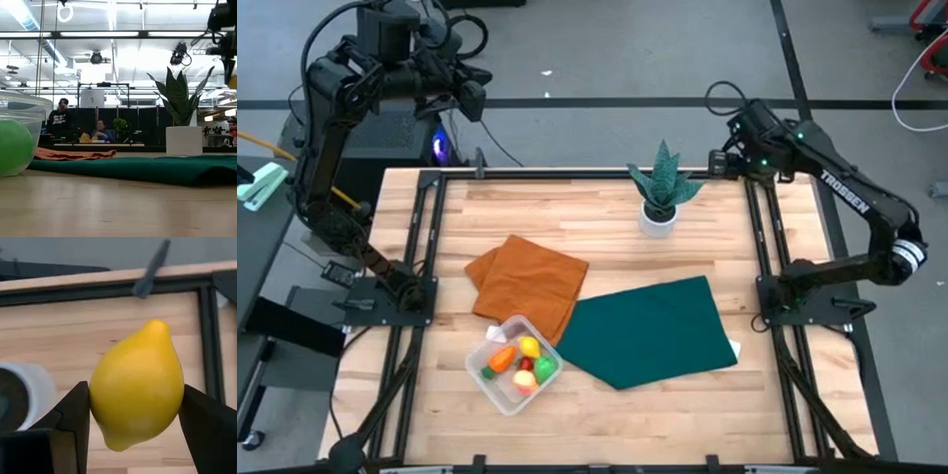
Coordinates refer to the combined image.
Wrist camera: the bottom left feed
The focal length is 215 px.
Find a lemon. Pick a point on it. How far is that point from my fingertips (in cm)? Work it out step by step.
Where the fingertips would meet: pixel (135, 393), depth: about 10.9 cm
Lemon: pixel (137, 383), depth: about 8.3 cm
Forward = object depth - fingertip depth = 8.3 - 10.9 = -2.6 cm
Right of the fingertips: about -0.2 cm
Down from the fingertips: about -0.8 cm
Distance = sqrt(forward^2 + right^2 + down^2) = sqrt((-2.6)^2 + (-0.2)^2 + (-0.8)^2) = 2.7 cm
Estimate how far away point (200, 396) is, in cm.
9.2
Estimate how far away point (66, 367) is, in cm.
32.0
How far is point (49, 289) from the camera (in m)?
0.32
